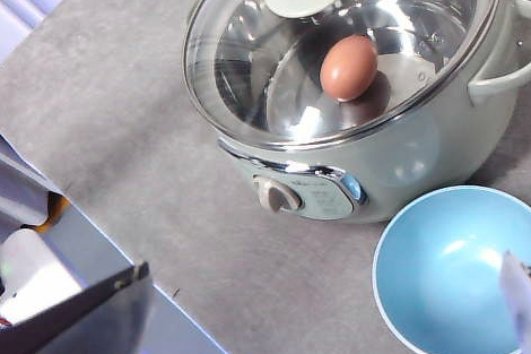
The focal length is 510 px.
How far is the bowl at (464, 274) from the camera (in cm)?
33.6
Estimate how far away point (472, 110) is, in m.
0.333
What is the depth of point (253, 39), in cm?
42.7
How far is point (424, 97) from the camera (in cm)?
30.3
